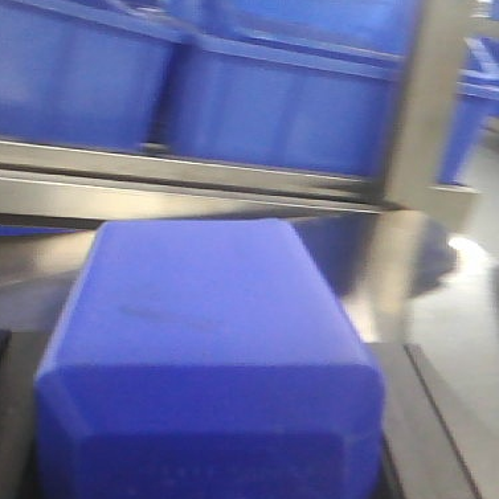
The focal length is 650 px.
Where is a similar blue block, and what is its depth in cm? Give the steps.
Position in the image: (209, 395)
Endpoints: (37, 403), (381, 403)
Span in the image = 381 - 37 = 344 px
Real span: about 4.1 cm
Depth = focal length * real span / span in the image = 650 * 4.1 / 344 = 7.7 cm
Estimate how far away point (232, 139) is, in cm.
83.2
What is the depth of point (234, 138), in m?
0.83
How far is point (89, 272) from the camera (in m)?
0.10
